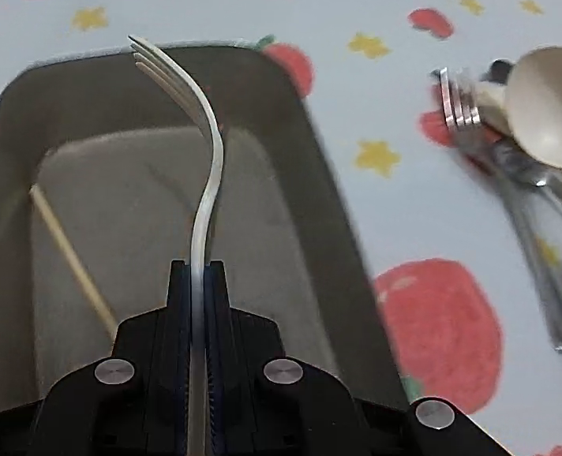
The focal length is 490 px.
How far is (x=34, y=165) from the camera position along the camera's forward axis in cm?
20.1

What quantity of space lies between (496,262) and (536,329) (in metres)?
0.042

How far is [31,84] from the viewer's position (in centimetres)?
17.3

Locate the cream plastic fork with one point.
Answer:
[215,155]

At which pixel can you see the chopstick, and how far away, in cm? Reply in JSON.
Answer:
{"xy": [73, 259], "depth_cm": 19.1}

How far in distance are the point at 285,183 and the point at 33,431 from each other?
0.568ft

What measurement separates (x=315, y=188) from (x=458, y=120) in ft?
0.450

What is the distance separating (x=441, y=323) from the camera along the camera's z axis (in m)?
0.213

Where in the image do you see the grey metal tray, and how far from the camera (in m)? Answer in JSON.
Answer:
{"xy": [325, 188], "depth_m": 0.180}

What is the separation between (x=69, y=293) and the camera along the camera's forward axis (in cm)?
18.4

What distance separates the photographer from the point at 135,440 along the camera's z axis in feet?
0.229

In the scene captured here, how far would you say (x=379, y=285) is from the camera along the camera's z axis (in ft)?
0.711

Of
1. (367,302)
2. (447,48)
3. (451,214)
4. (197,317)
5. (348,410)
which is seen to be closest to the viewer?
(348,410)

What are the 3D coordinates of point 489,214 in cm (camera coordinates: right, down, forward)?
(11.5, -0.4, 24.9)

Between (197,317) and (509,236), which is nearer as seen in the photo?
(197,317)

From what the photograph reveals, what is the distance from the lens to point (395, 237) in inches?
9.09

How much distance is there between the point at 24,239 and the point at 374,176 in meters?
0.170

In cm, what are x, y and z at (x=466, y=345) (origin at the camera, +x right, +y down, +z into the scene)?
(8.7, 5.6, 21.0)

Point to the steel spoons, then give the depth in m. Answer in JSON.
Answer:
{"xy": [534, 184], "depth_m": 0.264}

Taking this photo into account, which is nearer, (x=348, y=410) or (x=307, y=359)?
(x=348, y=410)

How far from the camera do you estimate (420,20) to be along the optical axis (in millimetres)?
327
